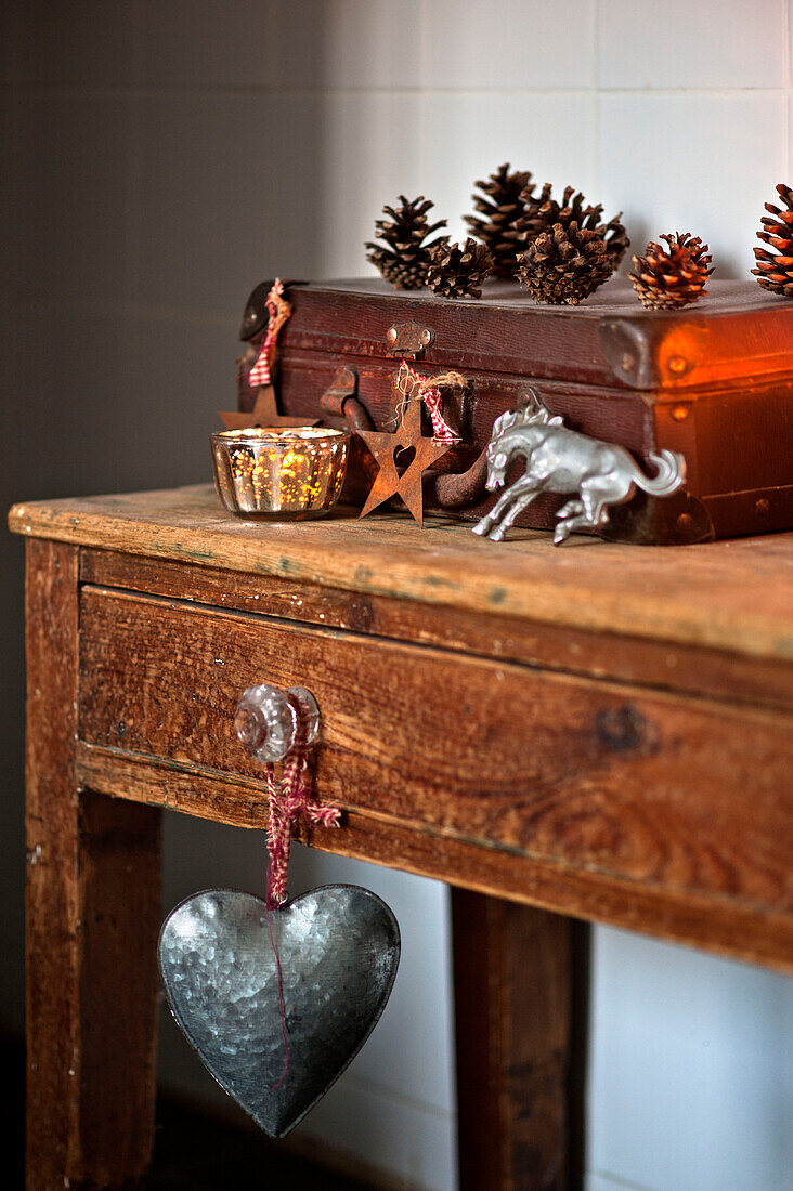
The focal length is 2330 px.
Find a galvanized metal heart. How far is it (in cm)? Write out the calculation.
Location: (251, 999)
Edge pixels: (211, 1073), (362, 890)
Size in pixels = sqrt((362 - 211)^2 + (1073 - 890)^2) = 237 px
Physical size ≈ 13.7 cm
Depth = focal length * physical size / size in pixels = 2330 * 13.7 / 237 = 134.7 cm
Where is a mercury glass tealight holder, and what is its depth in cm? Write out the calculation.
Location: (281, 469)
Edge pixels: (215, 473), (346, 467)
Size in pixels = sqrt((346 - 215)^2 + (473 - 467)^2) = 131 px
Physical size ≈ 7.7 cm
Depth = focal length * physical size / size in pixels = 2330 * 7.7 / 131 = 137.0 cm
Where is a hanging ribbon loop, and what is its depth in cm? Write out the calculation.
Location: (291, 808)
Edge pixels: (276, 907), (306, 712)
Size in pixels = sqrt((306 - 276)^2 + (907 - 712)^2) = 197 px
Physical size ≈ 11.1 cm
Depth = focal length * physical size / size in pixels = 2330 * 11.1 / 197 = 131.3 cm
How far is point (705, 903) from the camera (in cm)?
114.9
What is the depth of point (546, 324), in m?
1.308
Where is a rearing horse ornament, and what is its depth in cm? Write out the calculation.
Location: (567, 473)
Edge pixels: (488, 466), (684, 480)
Size in pixels = sqrt((684 - 488)^2 + (480 - 466)^2) = 196 px
Physical size ≈ 10.8 cm
Depth = focal length * physical size / size in pixels = 2330 * 10.8 / 196 = 128.4 cm
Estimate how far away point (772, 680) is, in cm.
111.5
